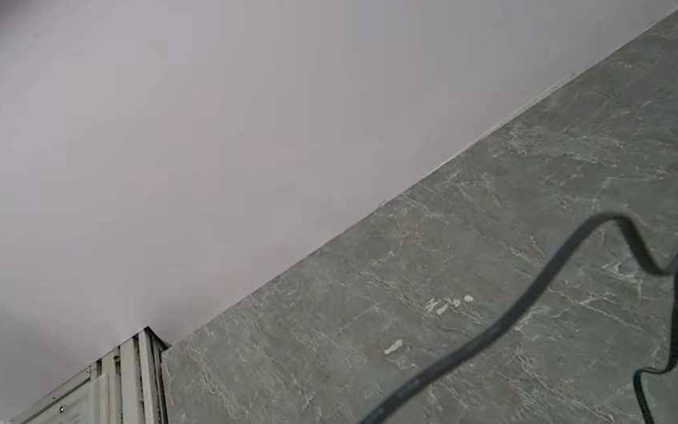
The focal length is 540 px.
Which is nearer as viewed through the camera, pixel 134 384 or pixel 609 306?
pixel 609 306

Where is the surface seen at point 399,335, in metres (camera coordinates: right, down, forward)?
(0.048, 0.099, 0.473)

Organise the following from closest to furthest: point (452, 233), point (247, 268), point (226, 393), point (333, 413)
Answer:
1. point (333, 413)
2. point (226, 393)
3. point (452, 233)
4. point (247, 268)

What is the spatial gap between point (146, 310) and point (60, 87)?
10.48 inches

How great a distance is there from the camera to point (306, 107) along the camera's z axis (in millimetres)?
585

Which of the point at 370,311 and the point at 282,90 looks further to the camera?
the point at 282,90

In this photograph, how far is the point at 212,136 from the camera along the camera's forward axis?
1.832 feet

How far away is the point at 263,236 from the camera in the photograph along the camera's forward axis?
0.63 metres

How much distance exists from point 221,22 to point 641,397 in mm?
424

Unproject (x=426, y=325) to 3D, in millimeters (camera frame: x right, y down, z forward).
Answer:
(68, 90, 469)

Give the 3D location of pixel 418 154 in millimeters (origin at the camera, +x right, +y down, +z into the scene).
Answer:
(80, -56, 661)

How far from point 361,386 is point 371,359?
0.082ft

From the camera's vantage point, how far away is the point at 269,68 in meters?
0.55

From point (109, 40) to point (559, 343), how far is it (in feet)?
1.43

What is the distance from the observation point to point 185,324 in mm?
649

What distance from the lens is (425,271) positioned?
0.51 metres

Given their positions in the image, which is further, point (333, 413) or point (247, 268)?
point (247, 268)

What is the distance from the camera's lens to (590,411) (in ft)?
1.22

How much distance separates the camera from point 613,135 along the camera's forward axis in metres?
0.54

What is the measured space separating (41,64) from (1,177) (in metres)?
0.12

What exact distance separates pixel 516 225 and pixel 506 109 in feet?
0.66

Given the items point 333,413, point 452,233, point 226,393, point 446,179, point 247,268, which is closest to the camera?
point 333,413

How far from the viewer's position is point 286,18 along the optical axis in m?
0.54
